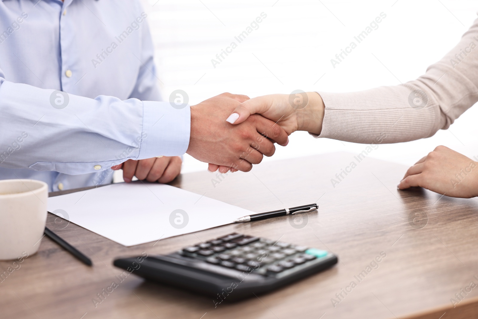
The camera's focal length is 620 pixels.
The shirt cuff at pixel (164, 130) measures 7.3 centimeters across.
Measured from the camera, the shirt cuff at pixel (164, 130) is 84.8 centimeters away.
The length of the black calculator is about 20.1 centimeters.
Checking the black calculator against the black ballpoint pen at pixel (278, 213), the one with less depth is the black calculator.
